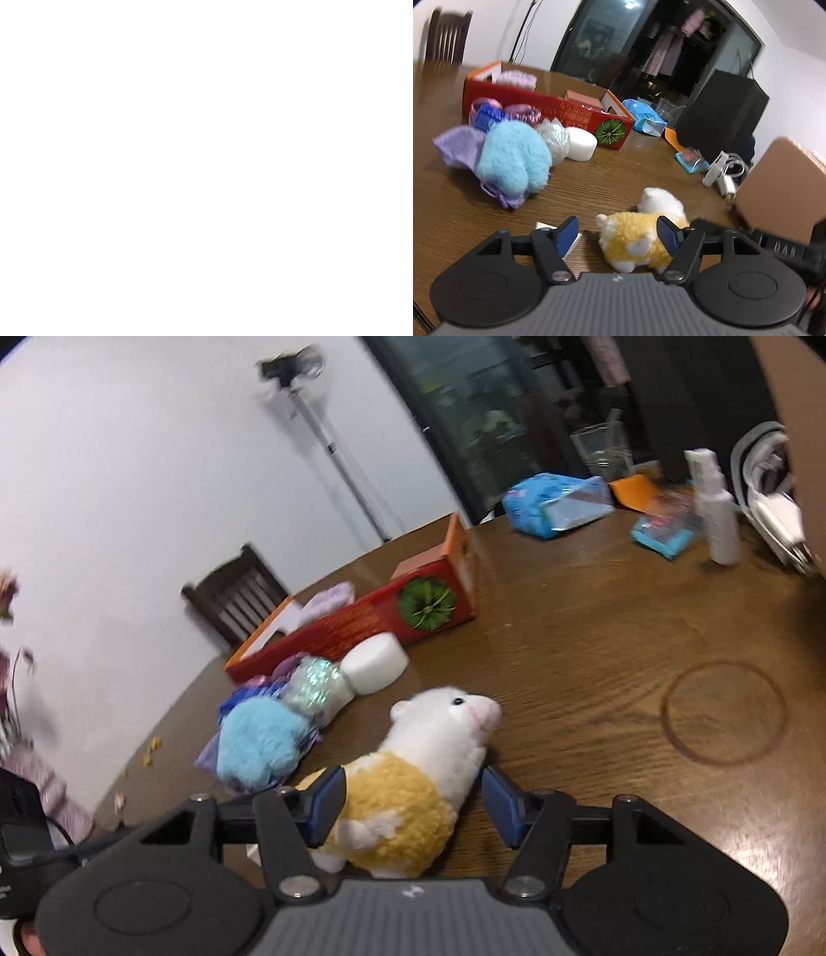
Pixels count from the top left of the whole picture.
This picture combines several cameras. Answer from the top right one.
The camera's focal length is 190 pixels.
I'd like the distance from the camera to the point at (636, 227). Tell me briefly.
The range from the camera to the point at (636, 227) is 16.6 cm.
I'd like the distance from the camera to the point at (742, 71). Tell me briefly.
The range from the camera to the point at (742, 71) is 199.6 cm.
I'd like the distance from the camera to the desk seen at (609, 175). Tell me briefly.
The range from the camera to the desk seen at (609, 175) is 30.3 cm.
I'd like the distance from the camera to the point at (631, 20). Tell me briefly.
The range from the camera to the point at (631, 20) is 152.7 cm.
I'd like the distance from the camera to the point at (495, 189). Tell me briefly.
The range from the camera to the point at (495, 189) is 16.2 cm.
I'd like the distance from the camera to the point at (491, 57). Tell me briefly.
The range from the camera to the point at (491, 57) is 122.7 cm.
